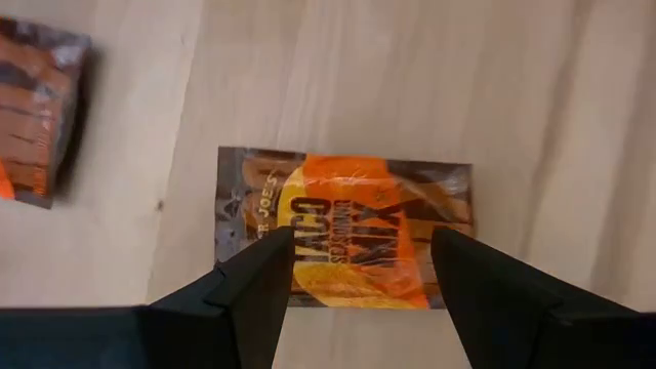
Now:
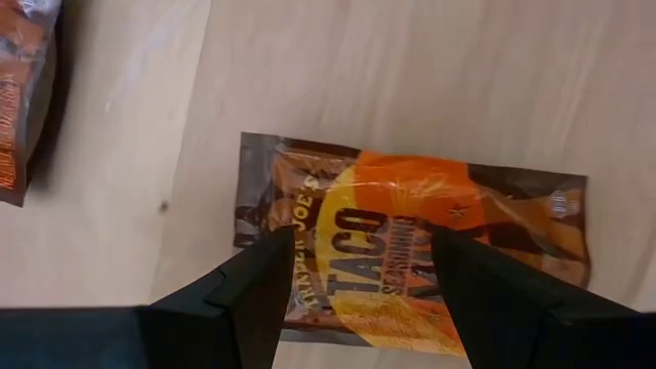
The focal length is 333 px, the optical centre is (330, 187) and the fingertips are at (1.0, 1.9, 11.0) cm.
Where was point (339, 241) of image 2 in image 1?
[295, 222]
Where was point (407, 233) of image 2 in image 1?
[345, 213]
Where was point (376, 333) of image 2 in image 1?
[329, 295]
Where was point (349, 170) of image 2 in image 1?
[299, 169]
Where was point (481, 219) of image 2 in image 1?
[397, 199]
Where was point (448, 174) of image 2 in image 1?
[371, 168]
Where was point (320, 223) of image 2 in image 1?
[279, 210]
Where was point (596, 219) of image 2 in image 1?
[478, 194]
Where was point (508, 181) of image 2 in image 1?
[415, 171]
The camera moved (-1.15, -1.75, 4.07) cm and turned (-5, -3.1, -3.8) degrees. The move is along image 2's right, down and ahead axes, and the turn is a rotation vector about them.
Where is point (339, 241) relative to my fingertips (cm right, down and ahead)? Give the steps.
Match in image 1: (295, 222)
Lens distortion: small
Without the rotation = (295, 222) rotated by (5, 3.1, 3.8) degrees = (312, 191)
Shift in y = 191 - 241 = -50 px
Pixels from centre = 191 - 187 = 4 px
Depth = (focal length * move down - pixels from centre * move ahead) / shift = (333 * (-1.75) - 4 * 4.07) / (-50) = (-582.75 - 16.28) / (-50) = -599.03 / (-50) = 12.0 cm
Right of the camera = (x - centre x) * depth / focal length = (339 - 330) * 12.0 / 333 = 0.3 cm
Down from the camera = (y - centre y) * depth / focal length = (241 - 187) * 12.0 / 333 = 1.9 cm
Offset = (right, down, depth) - fingertips = (0.3, 1.9, 12.0) - (1.0, 1.9, 11.0) = (-0.7, 0.0, 1.0) cm
Between the fingers? maybe
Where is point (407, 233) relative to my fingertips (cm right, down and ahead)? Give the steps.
Match in image 1: (345, 213)
Lens distortion: small
Without the rotation = (345, 213) rotated by (5, 3.1, 3.8) degrees = (362, 185)
Shift in y = 185 - 233 = -48 px
Pixels from centre = 185 - 187 = -2 px
Depth = (focal length * move down - pixels from centre * move ahead) / shift = (333 * (-1.75) - (-2) * 4.07) / (-48) = (-582.75 - (-8.14)) / (-48) = -574.61 / (-48) = 12.0 cm
Right of the camera = (x - centre x) * depth / focal length = (407 - 330) * 12.0 / 333 = 2.8 cm
Down from the camera = (y - centre y) * depth / focal length = (233 - 187) * 12.0 / 333 = 1.7 cm
Offset = (right, down, depth) - fingertips = (2.8, 1.7, 12.0) - (1.0, 1.9, 11.0) = (1.8, -0.2, 1.0) cm
Between the fingers? maybe
